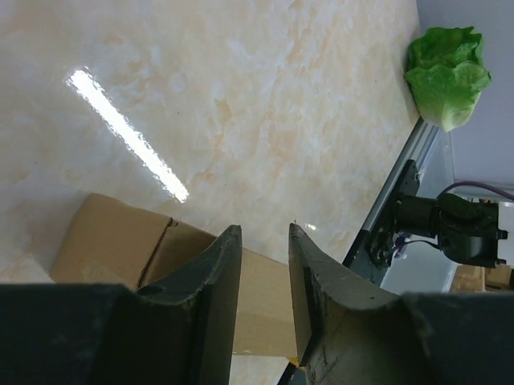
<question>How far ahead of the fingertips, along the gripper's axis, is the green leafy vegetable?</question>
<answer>33.6 centimetres</answer>
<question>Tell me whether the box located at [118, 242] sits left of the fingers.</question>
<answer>yes</answer>
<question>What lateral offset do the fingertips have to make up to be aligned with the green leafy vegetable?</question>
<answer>26.2 centimetres to the right</answer>
